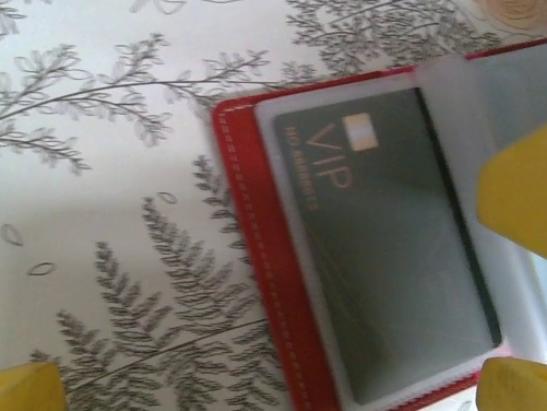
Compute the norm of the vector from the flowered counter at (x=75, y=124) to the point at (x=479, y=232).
~12.4 cm

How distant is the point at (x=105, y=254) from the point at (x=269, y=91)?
Approximately 7.0 cm.

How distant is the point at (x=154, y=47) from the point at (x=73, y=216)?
Around 5.6 cm, point to point.

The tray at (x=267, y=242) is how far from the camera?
I can't spot any tray.

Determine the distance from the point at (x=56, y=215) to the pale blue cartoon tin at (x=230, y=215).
I don't see any pale blue cartoon tin in this image.

